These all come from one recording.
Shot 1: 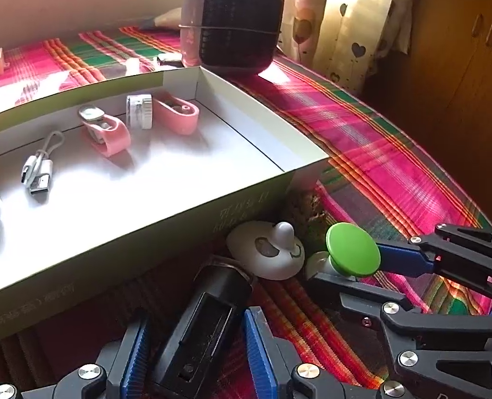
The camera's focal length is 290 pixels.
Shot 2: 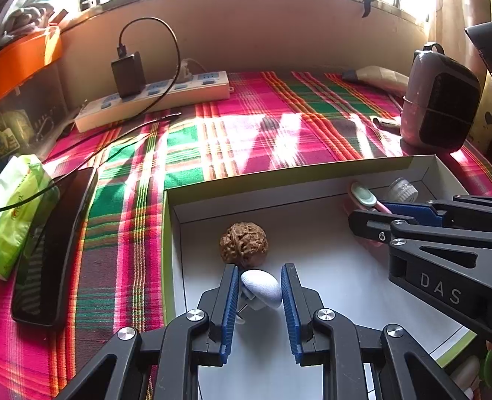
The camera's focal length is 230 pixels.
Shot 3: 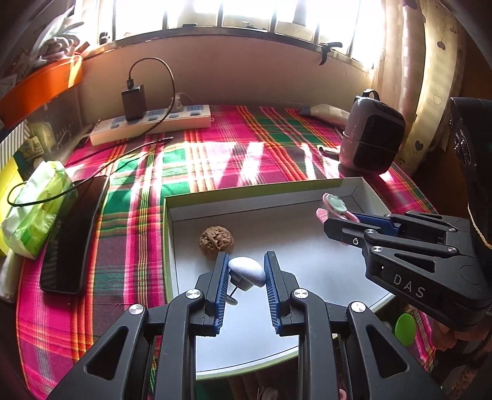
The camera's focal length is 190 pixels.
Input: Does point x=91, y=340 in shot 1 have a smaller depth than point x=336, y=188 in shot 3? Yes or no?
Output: yes
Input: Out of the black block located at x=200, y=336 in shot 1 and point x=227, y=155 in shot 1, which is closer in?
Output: black block located at x=200, y=336 in shot 1
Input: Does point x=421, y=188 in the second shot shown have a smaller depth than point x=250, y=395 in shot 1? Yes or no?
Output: no
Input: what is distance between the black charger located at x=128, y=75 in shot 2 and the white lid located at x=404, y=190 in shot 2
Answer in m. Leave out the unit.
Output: 0.368
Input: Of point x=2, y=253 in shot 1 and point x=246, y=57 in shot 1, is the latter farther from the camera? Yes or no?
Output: yes
